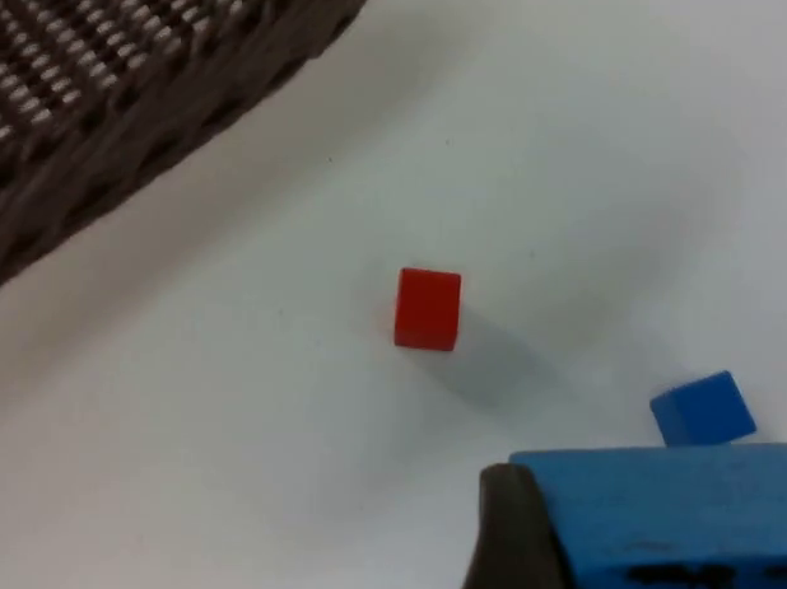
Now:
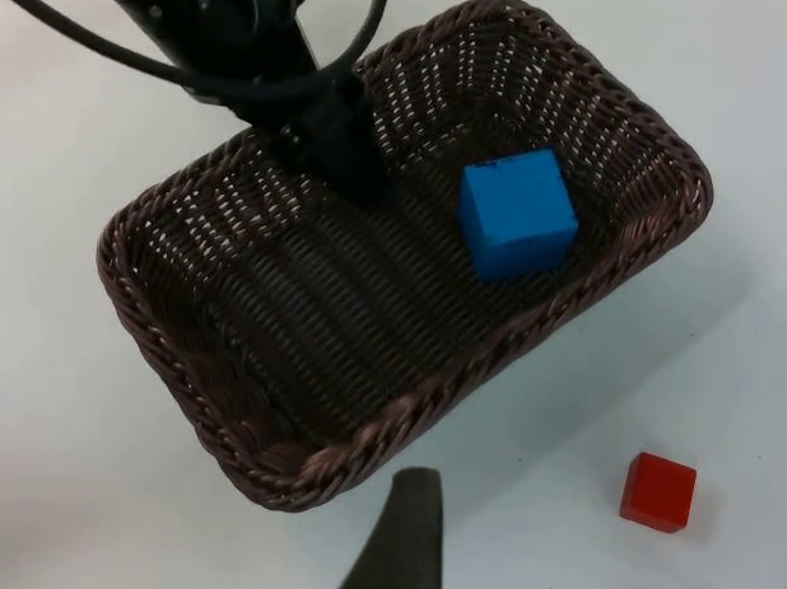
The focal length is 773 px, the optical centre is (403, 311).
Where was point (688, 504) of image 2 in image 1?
[456, 311]
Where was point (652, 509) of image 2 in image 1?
[419, 325]
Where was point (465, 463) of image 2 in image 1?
[219, 326]
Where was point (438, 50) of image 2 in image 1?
out of view
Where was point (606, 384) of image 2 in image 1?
[366, 212]
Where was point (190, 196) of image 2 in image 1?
out of view
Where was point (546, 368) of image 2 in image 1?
[298, 207]
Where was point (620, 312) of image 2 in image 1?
[372, 133]
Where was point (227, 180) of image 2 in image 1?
out of view
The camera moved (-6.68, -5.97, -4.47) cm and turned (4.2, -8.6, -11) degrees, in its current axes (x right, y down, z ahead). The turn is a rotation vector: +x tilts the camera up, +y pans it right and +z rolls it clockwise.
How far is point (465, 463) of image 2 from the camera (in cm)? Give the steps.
In image 1: (219, 326)
Lens distortion: small
With the camera's turn undone = (219, 326) rotated by (-4.2, 8.6, 11) degrees = (332, 358)
Parallax in x = 332 − 465 = -133 px
Pixels from centre = 332 − 403 = -71 px
Depth = (focal length × move right − pixels from centre × move ahead) ÷ parallax = (773 × (-6.68) − (-71) × (-4.47)) ÷ (-133) = (-5163.64 − 317.37) ÷ (-133) = -5481.01 ÷ (-133) = 41.2 cm
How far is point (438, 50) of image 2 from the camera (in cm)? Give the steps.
In image 1: out of view, so can't triangulate
Depth by eye ≈ 46.1 cm
